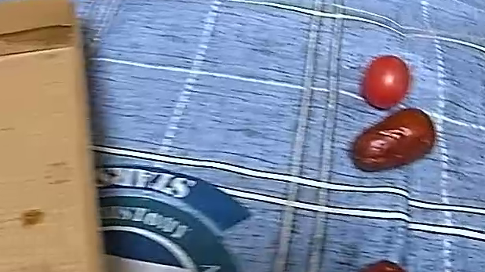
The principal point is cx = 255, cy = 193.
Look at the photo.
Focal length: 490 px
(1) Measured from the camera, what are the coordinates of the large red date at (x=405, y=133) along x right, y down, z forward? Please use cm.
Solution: 8.6, -2.5, 23.6
